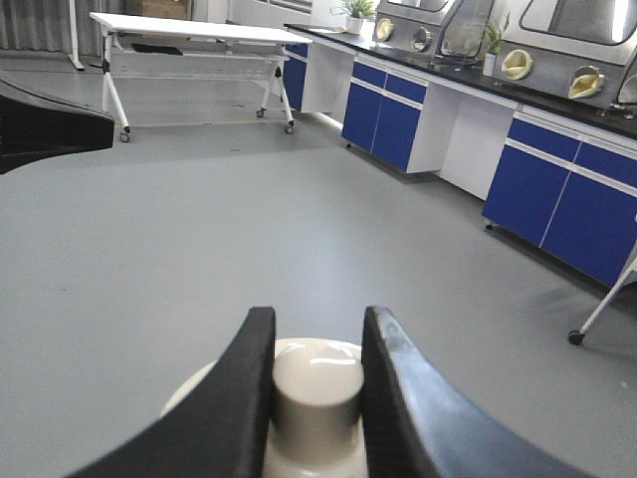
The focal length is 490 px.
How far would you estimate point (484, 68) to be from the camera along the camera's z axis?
3.087 metres

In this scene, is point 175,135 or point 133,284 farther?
point 175,135

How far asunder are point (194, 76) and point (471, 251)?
2378 mm

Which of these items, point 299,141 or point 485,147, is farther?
point 299,141

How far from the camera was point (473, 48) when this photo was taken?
3.366 m

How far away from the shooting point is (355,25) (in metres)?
4.320

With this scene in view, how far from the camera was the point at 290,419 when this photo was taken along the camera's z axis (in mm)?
114

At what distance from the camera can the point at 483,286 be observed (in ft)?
7.475

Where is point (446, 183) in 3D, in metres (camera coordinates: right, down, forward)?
(0.944, -0.285, 3.514)

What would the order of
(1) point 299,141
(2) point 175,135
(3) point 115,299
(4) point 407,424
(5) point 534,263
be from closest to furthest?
(4) point 407,424 → (3) point 115,299 → (5) point 534,263 → (2) point 175,135 → (1) point 299,141

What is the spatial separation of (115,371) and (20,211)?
1.194 meters

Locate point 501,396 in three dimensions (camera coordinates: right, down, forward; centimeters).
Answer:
(62.2, 57.5, 164.5)

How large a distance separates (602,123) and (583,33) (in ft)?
1.941

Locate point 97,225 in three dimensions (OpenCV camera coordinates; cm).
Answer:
(-99.1, 0.8, 227.8)

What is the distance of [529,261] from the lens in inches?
101.37

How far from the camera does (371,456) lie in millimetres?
104

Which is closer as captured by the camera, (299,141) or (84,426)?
(84,426)

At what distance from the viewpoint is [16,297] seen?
1749 mm

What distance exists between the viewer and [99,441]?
1.293m

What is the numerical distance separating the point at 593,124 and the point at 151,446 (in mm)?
2562

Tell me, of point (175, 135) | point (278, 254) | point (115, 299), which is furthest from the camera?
point (175, 135)

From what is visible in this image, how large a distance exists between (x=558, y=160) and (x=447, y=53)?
124.2 cm

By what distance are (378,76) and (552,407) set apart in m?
2.430
